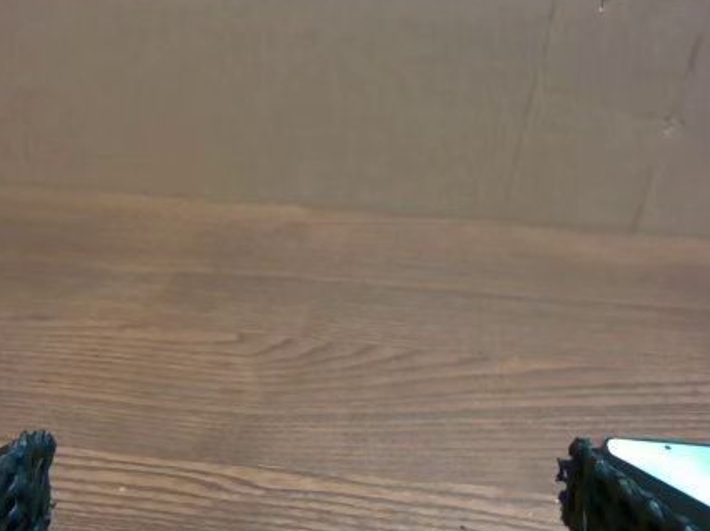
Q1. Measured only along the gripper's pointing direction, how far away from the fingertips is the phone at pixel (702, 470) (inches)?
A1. 5.9 inches.

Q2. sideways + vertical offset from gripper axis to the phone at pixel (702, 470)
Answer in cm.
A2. Right: 21.6 centimetres / down: 15.4 centimetres.

